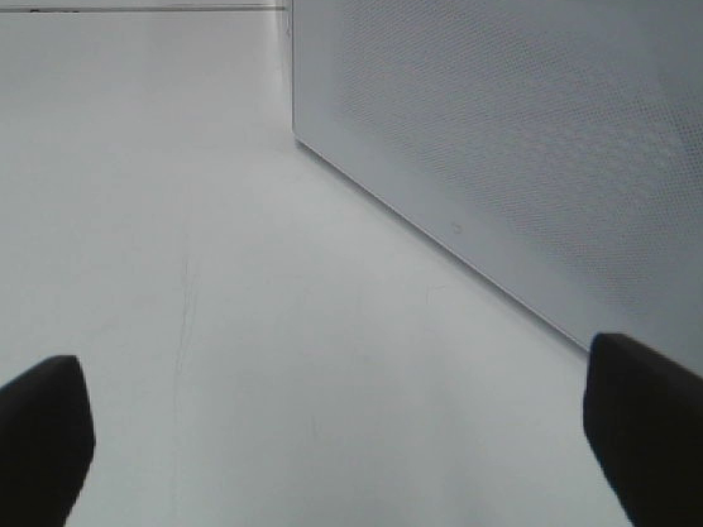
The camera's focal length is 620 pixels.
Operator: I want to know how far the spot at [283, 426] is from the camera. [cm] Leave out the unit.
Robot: 39.4
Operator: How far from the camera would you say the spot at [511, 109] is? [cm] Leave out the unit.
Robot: 36.0
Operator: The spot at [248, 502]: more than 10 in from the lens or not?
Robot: Yes.
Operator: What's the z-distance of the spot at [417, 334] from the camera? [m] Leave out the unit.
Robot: 0.441
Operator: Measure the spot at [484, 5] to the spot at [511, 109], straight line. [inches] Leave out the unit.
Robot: 2.4
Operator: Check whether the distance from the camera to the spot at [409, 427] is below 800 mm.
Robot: Yes.
